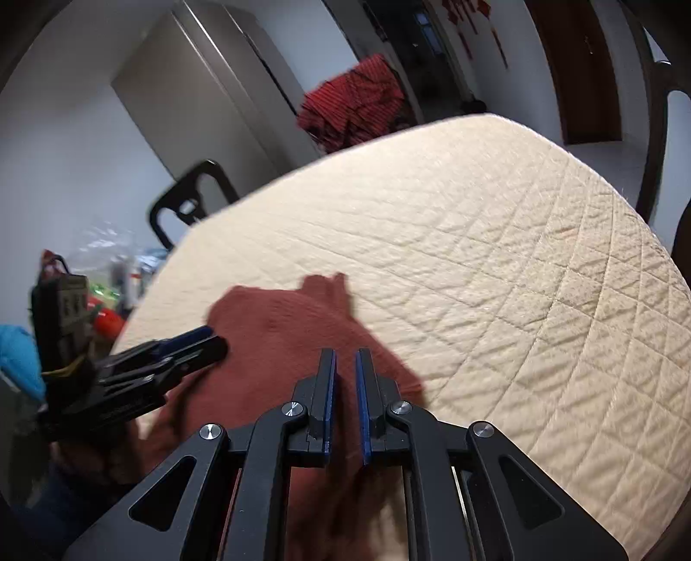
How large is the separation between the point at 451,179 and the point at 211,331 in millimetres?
294

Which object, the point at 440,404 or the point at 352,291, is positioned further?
the point at 352,291

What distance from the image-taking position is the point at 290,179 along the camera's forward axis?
55.3 centimetres

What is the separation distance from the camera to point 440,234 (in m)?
0.213

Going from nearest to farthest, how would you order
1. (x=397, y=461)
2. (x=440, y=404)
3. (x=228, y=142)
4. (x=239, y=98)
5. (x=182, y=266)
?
(x=397, y=461) < (x=440, y=404) < (x=182, y=266) < (x=239, y=98) < (x=228, y=142)

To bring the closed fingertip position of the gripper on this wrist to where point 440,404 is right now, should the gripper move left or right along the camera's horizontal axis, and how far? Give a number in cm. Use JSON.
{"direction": "right", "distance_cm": 5.1}

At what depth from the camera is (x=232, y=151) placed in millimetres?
1018

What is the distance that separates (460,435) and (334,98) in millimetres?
1140

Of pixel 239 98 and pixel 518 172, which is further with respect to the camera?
pixel 239 98

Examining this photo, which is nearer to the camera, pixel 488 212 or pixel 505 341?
pixel 505 341

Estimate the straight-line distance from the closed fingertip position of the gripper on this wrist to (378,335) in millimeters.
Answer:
51

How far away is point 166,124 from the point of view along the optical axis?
89.4 centimetres

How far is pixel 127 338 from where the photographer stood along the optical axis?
42.5 cm

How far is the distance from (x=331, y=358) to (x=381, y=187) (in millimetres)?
273

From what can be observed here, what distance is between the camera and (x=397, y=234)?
0.792ft

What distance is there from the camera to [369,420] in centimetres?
7.4

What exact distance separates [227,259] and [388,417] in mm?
392

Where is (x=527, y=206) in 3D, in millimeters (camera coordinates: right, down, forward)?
(163, -75, 186)

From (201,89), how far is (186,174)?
0.461m

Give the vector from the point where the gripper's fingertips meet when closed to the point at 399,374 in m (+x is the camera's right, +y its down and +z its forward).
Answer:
(0.029, 0.009, 0.006)

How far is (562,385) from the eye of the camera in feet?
0.312

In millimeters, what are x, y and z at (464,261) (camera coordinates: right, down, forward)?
(90, -22, 181)

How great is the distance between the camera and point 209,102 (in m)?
0.833

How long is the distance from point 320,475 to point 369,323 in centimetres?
10.7

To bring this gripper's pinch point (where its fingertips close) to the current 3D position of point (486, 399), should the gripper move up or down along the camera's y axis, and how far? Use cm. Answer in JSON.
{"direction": "down", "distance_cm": 2.0}

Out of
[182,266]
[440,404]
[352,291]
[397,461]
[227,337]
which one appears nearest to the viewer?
[397,461]

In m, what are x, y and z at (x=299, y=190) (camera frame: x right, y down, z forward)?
(-0.080, -0.185, 0.465)
